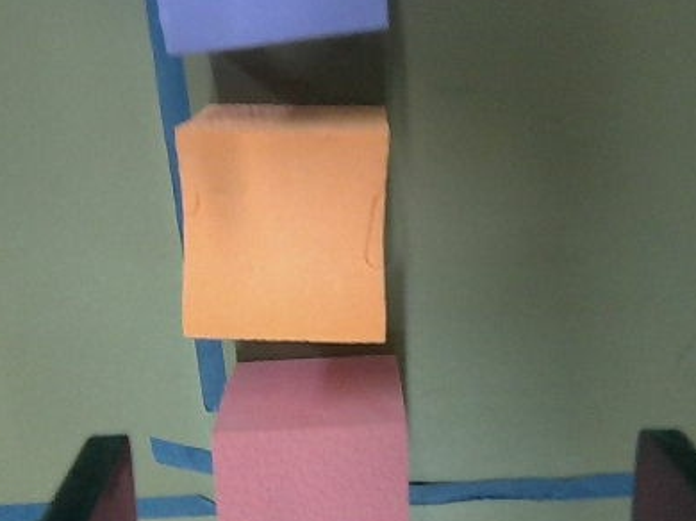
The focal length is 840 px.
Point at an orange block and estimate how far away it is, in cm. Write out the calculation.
Location: (282, 181)
Endpoints: (184, 223), (382, 223)
Span in pixels = 382 - 184 = 198 px
Real span ≈ 5.5 cm
Depth = focal length · real span / span in pixels = 840 · 5.5 / 198 = 23.3 cm
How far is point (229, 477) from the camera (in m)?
0.256
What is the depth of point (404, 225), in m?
0.290
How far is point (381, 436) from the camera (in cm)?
25.1
